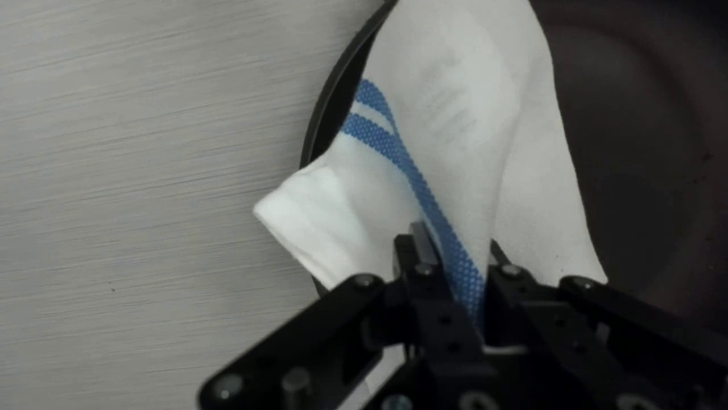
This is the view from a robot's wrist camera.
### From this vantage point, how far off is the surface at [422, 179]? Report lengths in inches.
6.1 in

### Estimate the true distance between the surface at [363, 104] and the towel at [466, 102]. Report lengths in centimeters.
4.8 cm

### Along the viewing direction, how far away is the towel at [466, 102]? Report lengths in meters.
0.145 m

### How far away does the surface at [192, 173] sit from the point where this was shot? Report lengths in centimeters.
32.7 cm

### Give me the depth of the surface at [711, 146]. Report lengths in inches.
11.3 in

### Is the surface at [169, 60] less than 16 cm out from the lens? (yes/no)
no

